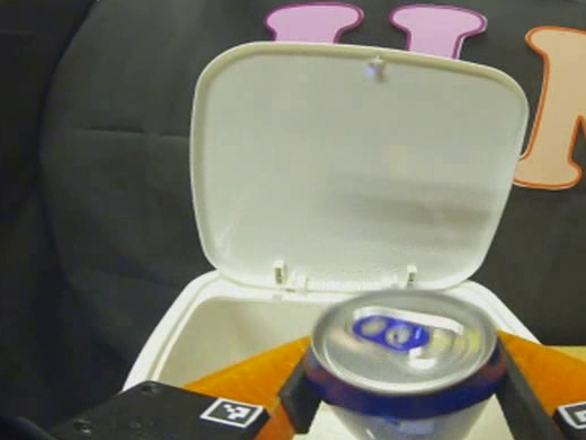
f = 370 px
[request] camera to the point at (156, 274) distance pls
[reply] 661 millimeters
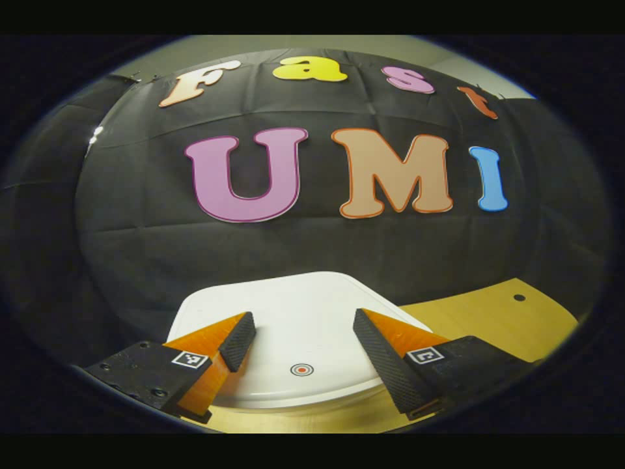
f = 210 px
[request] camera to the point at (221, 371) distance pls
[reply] 73 millimeters
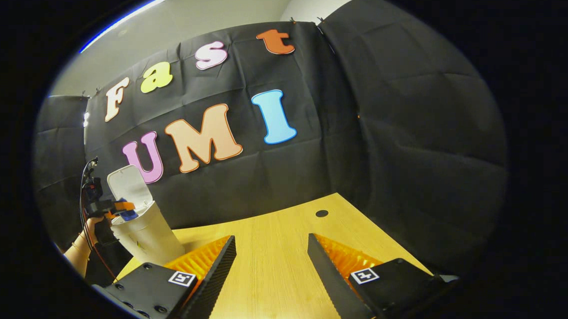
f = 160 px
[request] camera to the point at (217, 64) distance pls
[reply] 762 millimeters
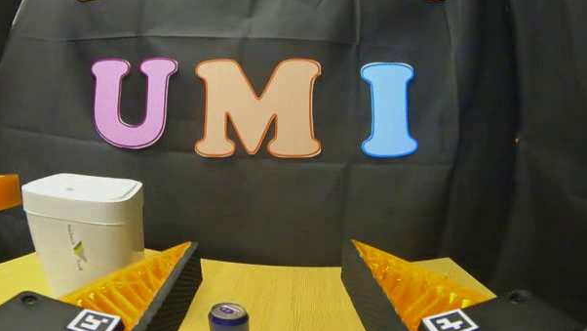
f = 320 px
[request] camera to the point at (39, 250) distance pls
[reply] 441 millimeters
